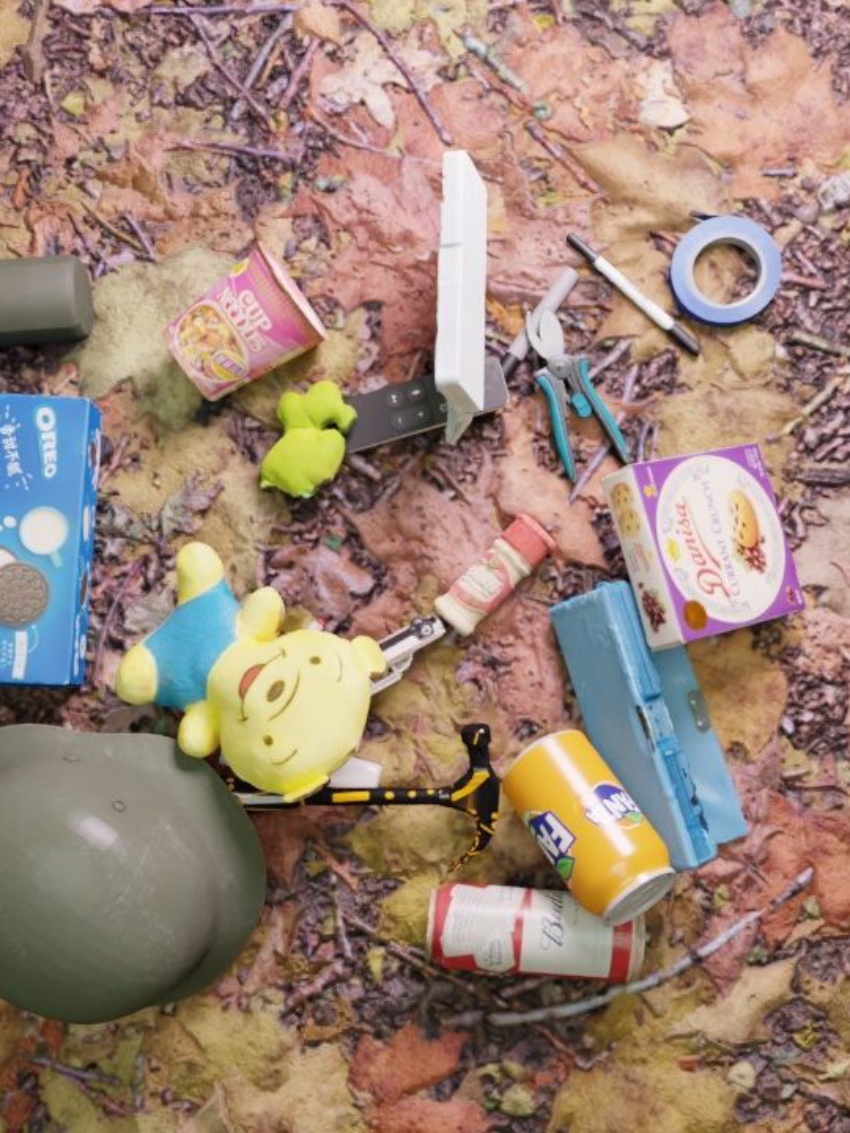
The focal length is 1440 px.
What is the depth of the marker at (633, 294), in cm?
122.0
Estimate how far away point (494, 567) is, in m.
1.158
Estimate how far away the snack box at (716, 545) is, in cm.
114.9
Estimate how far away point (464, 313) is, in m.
1.113
